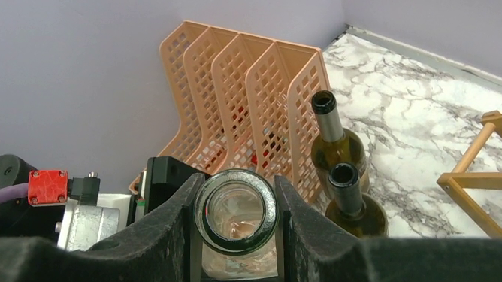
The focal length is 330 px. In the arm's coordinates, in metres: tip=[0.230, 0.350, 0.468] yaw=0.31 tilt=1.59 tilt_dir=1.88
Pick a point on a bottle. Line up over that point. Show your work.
Bottle: at (337, 146)
Where the gripper would land: below the image
Error right in the image ~ 0.040 m
Error up in the image ~ 0.190 m
Image right, in the arm's axes = (cos(yaw), sin(yaw)) = (cos(0.31), sin(0.31)) = (0.952, 0.305)
Image up, in the arm's axes = (-sin(yaw), cos(yaw)) = (-0.305, 0.952)
Move = error right * image right + error up * image up = 0.040 * (0.952, 0.305) + 0.190 * (-0.305, 0.952) = (-0.020, 0.193) m
New position = tip + move = (0.230, 0.350) + (-0.020, 0.193) = (0.210, 0.543) m
Length of the move = sqrt((-0.020)**2 + 0.193**2) = 0.194 m
Lined up to begin with (within 0.02 m)? 0.194 >= 0.02, so no
